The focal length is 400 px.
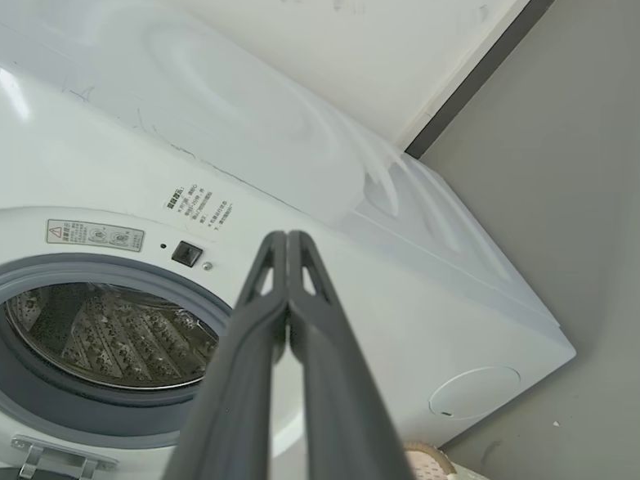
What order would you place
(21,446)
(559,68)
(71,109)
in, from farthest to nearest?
(559,68), (21,446), (71,109)

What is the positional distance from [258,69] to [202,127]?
363mm

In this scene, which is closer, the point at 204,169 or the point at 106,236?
the point at 204,169

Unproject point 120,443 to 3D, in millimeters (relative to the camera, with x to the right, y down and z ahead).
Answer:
(-276, 283, 545)

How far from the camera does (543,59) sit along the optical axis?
31.33 inches

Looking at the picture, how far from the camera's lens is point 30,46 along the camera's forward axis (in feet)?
0.86

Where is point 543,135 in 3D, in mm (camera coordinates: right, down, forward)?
(386, -183, 726)

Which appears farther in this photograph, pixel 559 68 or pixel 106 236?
pixel 559 68

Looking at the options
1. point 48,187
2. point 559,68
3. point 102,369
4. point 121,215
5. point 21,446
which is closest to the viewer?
point 48,187

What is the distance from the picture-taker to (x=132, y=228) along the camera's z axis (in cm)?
34.1

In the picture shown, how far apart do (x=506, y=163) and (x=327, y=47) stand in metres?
0.43

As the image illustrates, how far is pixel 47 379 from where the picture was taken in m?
0.54

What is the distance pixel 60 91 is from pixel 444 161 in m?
0.83

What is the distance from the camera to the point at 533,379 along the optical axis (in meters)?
0.54

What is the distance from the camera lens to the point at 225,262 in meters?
0.38

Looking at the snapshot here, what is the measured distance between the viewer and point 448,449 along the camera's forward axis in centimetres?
62.2

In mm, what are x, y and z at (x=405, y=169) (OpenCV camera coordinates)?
(156, -130, 753)

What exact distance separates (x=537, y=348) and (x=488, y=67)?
65.4cm

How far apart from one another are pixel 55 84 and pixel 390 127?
80.7 cm

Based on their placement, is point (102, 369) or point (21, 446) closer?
point (21, 446)

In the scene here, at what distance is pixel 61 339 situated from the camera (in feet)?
2.00

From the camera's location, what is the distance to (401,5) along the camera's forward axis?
2.645 feet

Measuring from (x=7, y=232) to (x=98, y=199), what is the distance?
0.352 feet
